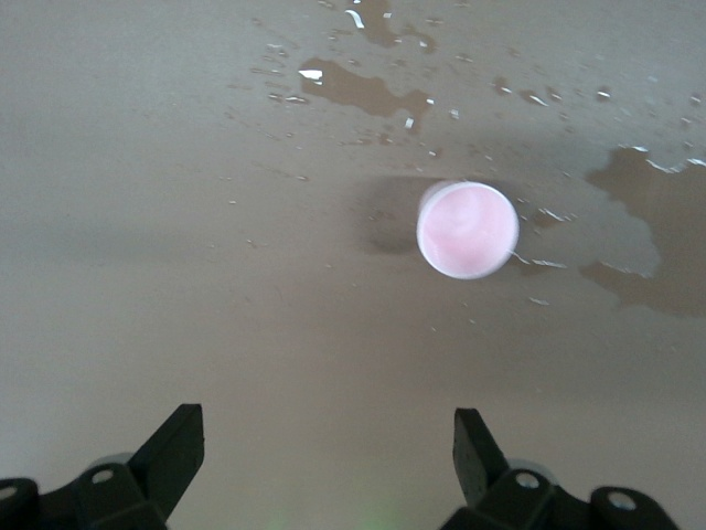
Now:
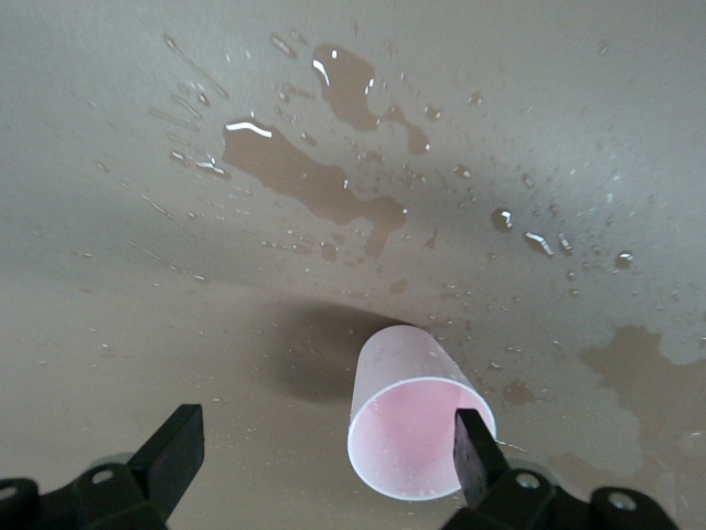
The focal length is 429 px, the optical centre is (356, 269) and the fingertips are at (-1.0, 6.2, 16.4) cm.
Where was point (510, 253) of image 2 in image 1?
[513, 110]
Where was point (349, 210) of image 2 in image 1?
[391, 105]
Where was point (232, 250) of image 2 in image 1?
[319, 153]
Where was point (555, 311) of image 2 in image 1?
[558, 148]
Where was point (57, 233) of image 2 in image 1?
[209, 168]
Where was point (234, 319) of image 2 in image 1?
[329, 203]
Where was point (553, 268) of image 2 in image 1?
[548, 114]
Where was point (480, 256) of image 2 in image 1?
[491, 117]
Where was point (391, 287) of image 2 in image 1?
[431, 155]
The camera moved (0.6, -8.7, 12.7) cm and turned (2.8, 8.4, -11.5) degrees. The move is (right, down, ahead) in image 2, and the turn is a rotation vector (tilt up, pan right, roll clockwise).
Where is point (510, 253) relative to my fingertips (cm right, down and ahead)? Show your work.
In image 1: (513, 110)
Lens distortion: small
Without the rotation = (513, 110) rotated by (-2.8, -8.4, 11.5) degrees = (468, 166)
Disparity in y = 166 - 253 = -87 px
Pixels from centre = 166 - 269 = -103 px
Depth = (focal length · move down - pixels from centre · move ahead) / disparity = (429 · (-8.7) - (-103) · 12.7) / (-87) = (-3732.3 - (-1308.1)) / (-87) = -2424.2 / (-87) = 27.9 cm
Right of the camera = (x - centre x) · depth / focal length = (510 - 356) · 27.9 / 429 = 10.0 cm
Down from the camera = (y - centre y) · depth / focal length = (253 - 269) · 27.9 / 429 = -1.0 cm
From the fingertips = (right, down, depth) - fingertips = (10.0, -1.0, 27.9) - (-1.0, 6.2, 16.4) = (11.0, -7.2, 11.5) cm
Is that point where the fingertips would close? no
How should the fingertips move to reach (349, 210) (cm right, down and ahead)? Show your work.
In image 1: (391, 105)
Lens distortion: small
Without the rotation = (391, 105) rotated by (-2.8, -8.4, 11.5) degrees = (358, 133)
Disparity in y = 133 - 210 = -77 px
Pixels from centre = 133 - 269 = -136 px
Depth = (focal length · move down - pixels from centre · move ahead) / disparity = (429 · (-8.7) - (-136) · 12.7) / (-77) = (-3732.3 - (-1727.2)) / (-77) = -2005.1 / (-77) = 26.0 cm
Right of the camera = (x - centre x) · depth / focal length = (349 - 356) · 26.0 / 429 = -0.4 cm
Down from the camera = (y - centre y) · depth / focal length = (210 - 269) · 26.0 / 429 = -3.6 cm
From the fingertips = (right, down, depth) - fingertips = (-0.4, -3.6, 26.0) - (-1.0, 6.2, 16.4) = (0.6, -9.8, 9.6) cm
Is that point where the fingertips would close? no
